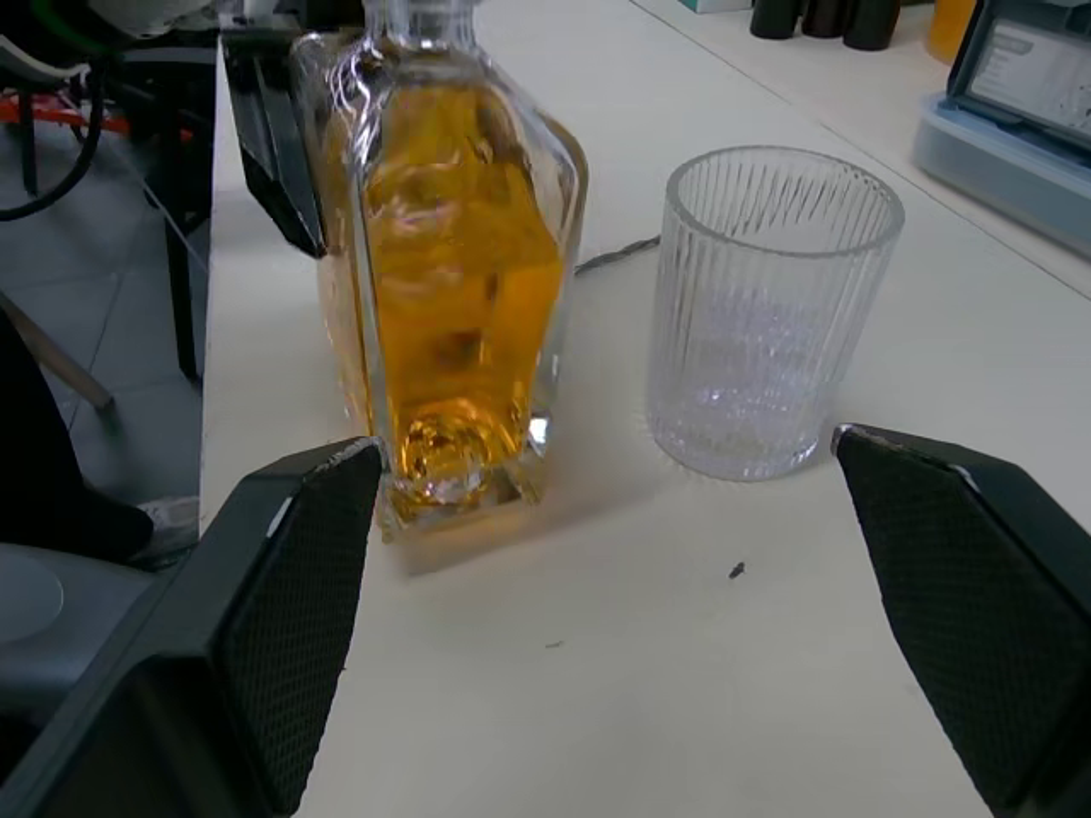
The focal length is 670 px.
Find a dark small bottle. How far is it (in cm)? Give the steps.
Location: (873, 34)
Opposite edges: (846, 25), (895, 25)
Apparent size = 895 - 846 = 49 px
Physical size ~ 3.8 cm
Distance from the camera = focal length * physical size / apparent size = 670 * 3.8 / 49 = 52.0 cm
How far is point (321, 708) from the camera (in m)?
0.076
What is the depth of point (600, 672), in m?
0.188
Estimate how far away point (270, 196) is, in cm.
17.2
